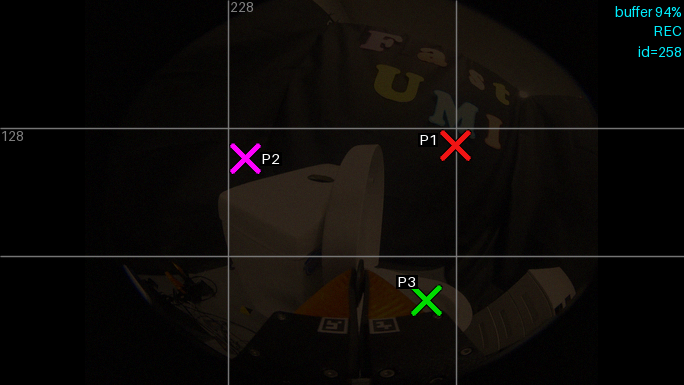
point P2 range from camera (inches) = 33.2
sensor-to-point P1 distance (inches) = 35.3
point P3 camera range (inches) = 17.0
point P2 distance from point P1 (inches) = 50.6
